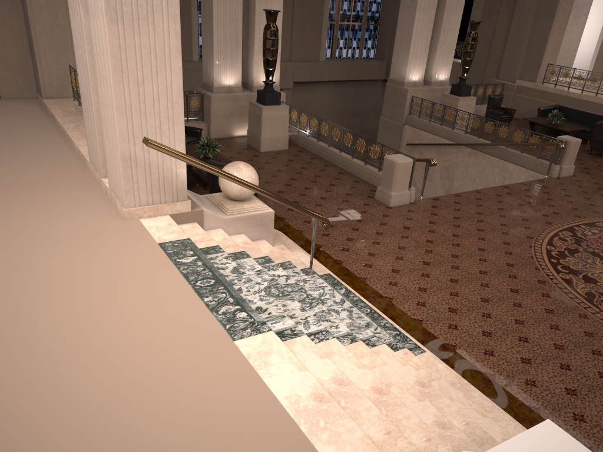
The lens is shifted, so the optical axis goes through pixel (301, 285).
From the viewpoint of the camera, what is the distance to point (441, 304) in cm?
642

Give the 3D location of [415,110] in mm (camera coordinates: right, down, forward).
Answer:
(3227, -4947, 14693)

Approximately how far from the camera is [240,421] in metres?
3.17

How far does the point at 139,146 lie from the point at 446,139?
10418 millimetres

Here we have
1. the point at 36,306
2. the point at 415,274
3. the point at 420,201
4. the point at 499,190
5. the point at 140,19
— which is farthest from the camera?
the point at 499,190

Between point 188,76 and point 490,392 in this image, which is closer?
point 490,392

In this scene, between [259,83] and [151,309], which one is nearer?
[151,309]

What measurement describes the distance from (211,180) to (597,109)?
12.4 meters

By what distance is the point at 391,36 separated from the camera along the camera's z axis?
21.5 metres

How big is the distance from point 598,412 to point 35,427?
4766 mm

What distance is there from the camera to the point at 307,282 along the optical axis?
5738 mm

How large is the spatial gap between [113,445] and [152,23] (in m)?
3.87

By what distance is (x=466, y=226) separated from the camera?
8.67 m

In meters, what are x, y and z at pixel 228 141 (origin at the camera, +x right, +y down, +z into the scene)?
(-1.69, -3.36, 12.08)

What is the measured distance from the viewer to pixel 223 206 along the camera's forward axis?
644cm

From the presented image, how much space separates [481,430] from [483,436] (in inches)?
2.3

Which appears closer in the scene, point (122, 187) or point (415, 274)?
point (122, 187)

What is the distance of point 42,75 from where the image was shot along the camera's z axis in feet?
31.2

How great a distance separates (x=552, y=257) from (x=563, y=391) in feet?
10.9

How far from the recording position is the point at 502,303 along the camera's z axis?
654 centimetres

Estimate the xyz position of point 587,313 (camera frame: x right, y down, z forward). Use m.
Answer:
(3.57, 0.36, 6.48)

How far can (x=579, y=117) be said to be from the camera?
49.5ft

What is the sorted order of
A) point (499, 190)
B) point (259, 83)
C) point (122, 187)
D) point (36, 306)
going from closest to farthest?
point (36, 306) < point (122, 187) < point (499, 190) < point (259, 83)
